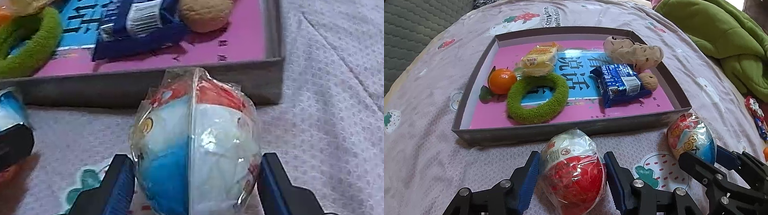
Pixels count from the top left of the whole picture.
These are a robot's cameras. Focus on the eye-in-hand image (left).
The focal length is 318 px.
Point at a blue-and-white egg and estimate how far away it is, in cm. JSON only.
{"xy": [194, 158], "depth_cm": 9.6}
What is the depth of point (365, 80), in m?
0.165
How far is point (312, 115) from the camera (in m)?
0.159
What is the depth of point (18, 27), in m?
0.247
